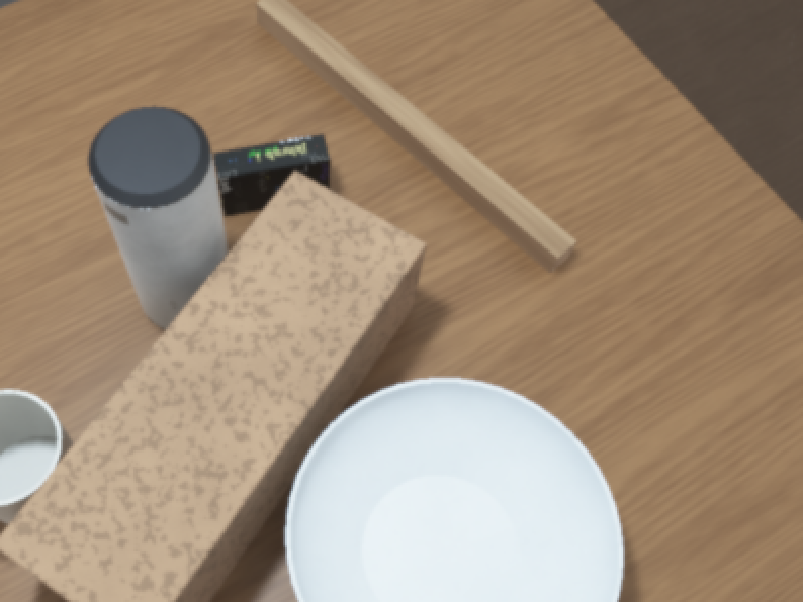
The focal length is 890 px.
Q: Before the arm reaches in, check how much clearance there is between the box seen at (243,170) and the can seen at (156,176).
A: Approx. 0.027 m
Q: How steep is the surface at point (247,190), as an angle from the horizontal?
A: Approx. 90 degrees
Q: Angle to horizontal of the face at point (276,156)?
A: Approx. 2 degrees
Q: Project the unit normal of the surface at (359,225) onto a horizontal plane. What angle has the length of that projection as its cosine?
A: Approx. 90 degrees
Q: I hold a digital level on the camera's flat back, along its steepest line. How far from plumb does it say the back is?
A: Approx. 62 degrees
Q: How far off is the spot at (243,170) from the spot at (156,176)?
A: Approx. 0.120 m
